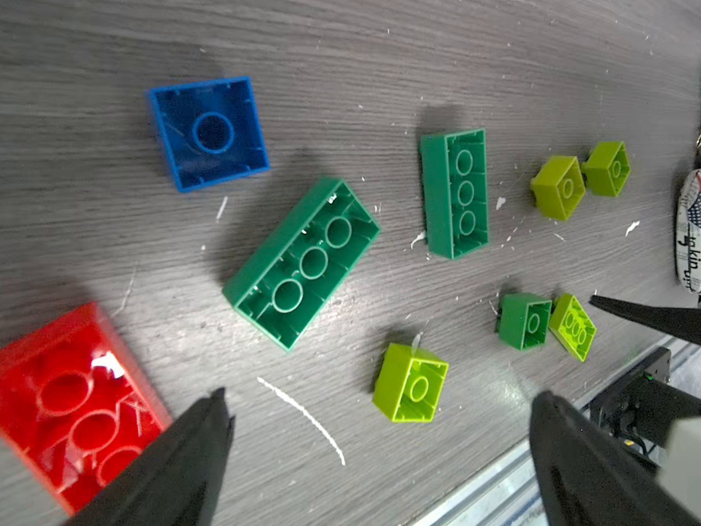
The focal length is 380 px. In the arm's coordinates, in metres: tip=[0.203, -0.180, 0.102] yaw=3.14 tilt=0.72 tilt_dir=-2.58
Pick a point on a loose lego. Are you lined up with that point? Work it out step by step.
Loose lego: at (302, 261)
Spot straight below the gripper: (271, 328)
Offset right in the picture ≈ 0.017 m
Offset up in the picture ≈ 0.022 m
Picture right, in the arm's axes = (cos(yaw), sin(yaw)) = (cos(3.14), sin(3.14)) = (-1.000, 0.002)
Picture up, in the arm's axes = (-sin(yaw), cos(yaw)) = (-0.002, -1.000)
Move = offset right · picture right + offset up · picture up = 0.017 · (-1.000, 0.002) + 0.022 · (-0.002, -1.000) = (-0.017, -0.022) m
New position = tip + move = (0.203, -0.180) + (-0.017, -0.022) = (0.186, -0.202) m
Length of the move = √((-0.017)² + (-0.022)²) = 0.028 m
Lined up (within 0.02 m)? 0.028 ≥ 0.02, so no
